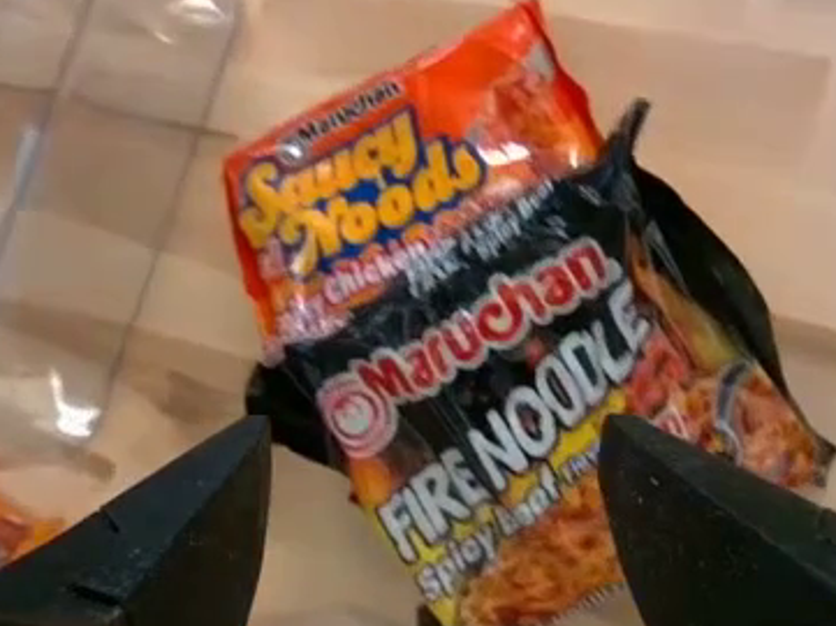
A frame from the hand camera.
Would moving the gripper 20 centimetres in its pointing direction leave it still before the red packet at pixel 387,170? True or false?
False.

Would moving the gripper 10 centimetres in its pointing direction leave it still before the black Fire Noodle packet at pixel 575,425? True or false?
False.

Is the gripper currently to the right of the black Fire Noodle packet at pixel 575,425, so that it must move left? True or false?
False.

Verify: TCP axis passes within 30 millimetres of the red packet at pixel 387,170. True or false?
True.

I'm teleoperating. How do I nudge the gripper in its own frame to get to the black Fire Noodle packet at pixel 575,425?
4.0 centimetres to the right, 3.8 centimetres down, 8.3 centimetres forward.

